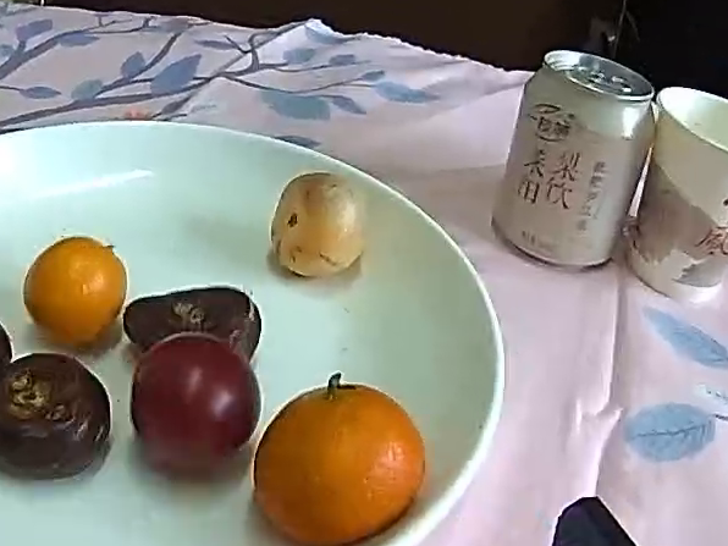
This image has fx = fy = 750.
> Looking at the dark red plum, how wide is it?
3.7cm
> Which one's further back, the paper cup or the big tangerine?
the paper cup
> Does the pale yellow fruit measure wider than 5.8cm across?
no
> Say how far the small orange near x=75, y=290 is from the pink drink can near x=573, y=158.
21.6cm
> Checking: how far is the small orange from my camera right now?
25.0cm
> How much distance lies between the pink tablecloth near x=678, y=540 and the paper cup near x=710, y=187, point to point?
15.6cm
